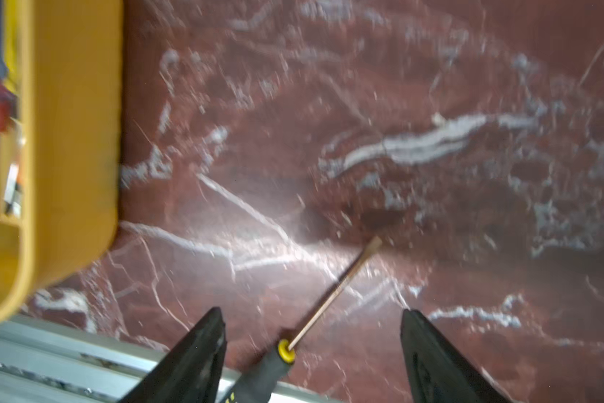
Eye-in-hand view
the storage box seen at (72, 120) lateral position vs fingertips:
6 inches to the left.
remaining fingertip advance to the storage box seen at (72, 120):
3 inches.
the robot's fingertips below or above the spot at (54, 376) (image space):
Above.
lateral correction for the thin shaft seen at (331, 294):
Right.
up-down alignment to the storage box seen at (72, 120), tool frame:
2 inches up.
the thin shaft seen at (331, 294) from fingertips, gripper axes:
1 inch to the right / 2 inches down / 2 inches forward.
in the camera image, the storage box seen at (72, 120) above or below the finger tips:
Above.
